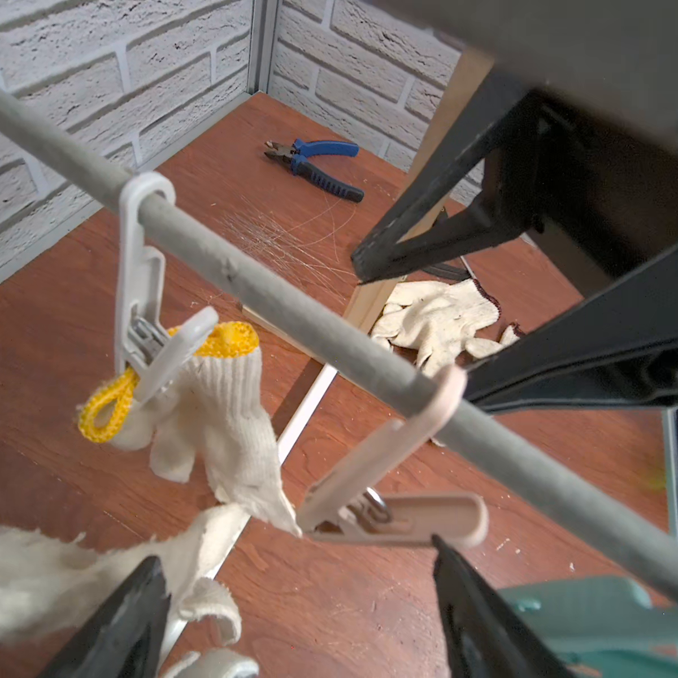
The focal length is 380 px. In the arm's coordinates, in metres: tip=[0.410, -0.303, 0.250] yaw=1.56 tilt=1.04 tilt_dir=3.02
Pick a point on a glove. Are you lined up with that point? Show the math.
Glove: at (435, 314)
Where the gripper would land if lowered straight down: (248, 594)
Offset right in the picture ≈ 0.190 m
Offset up in the picture ≈ 0.256 m
Picture right, in the arm's axes = (cos(yaw), sin(yaw)) = (cos(1.56), sin(1.56)) = (0.011, 1.000)
Picture up, in the arm's axes = (-sin(yaw), cos(yaw)) = (-1.000, 0.011)
Move = offset right * picture right + offset up * picture up = 0.190 * (0.011, 1.000) + 0.256 * (-1.000, 0.011) = (-0.254, 0.193) m
Target = tip + move = (0.410, -0.303) + (-0.254, 0.193) = (0.156, -0.110) m
Length of the move = sqrt((-0.254)^2 + 0.193^2) = 0.319 m
Lined up (within 0.02 m)? 0.319 >= 0.02, so no
